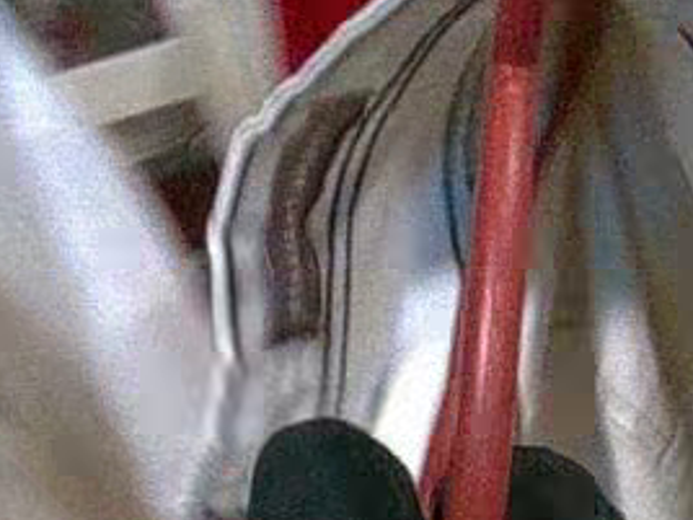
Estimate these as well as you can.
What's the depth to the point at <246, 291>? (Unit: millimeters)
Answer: 179 millimeters
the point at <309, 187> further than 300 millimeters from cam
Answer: nope
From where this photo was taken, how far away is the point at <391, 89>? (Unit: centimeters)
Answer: 17.5 centimeters
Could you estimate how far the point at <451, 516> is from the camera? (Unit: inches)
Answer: 2.8 inches
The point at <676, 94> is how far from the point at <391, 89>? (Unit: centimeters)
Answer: 4.7 centimeters
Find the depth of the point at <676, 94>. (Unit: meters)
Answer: 0.148 meters
